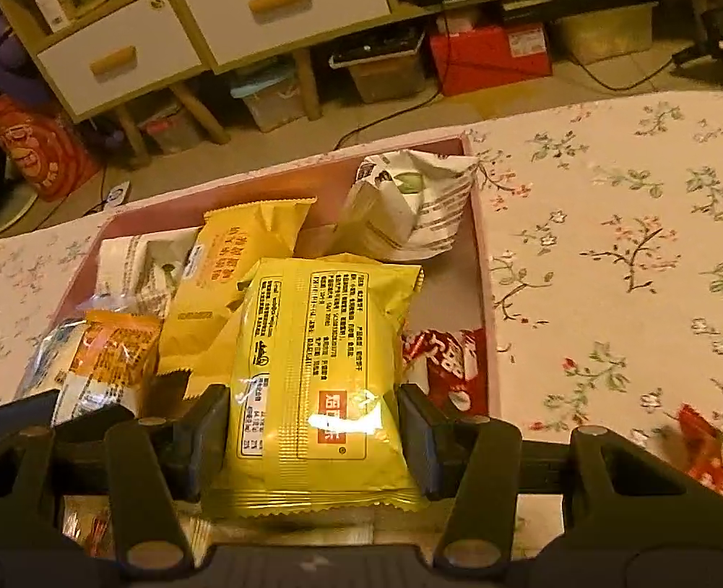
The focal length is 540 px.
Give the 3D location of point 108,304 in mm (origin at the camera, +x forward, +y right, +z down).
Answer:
(288, -146, 7)

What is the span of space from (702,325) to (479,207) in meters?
0.121

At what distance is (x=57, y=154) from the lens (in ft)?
3.978

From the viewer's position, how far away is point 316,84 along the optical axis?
42.29 inches

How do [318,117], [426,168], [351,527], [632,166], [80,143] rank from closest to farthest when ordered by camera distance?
[351,527] → [426,168] → [632,166] → [318,117] → [80,143]

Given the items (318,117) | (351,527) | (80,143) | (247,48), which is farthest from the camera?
(80,143)

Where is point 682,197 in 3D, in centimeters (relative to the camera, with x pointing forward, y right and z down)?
(26.3, 18.3, -5.2)

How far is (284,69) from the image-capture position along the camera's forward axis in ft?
3.347

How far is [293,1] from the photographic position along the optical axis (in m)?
0.868

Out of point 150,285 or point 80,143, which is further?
point 80,143

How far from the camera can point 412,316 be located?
27.0 cm

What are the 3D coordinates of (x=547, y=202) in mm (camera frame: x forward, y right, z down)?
(294, 108, -51)

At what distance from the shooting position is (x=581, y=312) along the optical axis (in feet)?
0.790

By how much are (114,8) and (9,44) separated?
0.324 meters

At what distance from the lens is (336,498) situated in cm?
12.6

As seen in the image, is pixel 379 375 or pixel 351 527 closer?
pixel 379 375

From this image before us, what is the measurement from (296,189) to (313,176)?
0.044 ft

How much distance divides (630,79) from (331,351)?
968mm

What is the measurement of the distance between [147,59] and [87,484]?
109.0cm

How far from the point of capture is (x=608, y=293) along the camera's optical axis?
0.795ft

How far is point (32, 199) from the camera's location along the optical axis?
1351 millimetres

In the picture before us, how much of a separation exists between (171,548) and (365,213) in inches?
7.75

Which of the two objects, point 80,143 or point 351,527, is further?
point 80,143
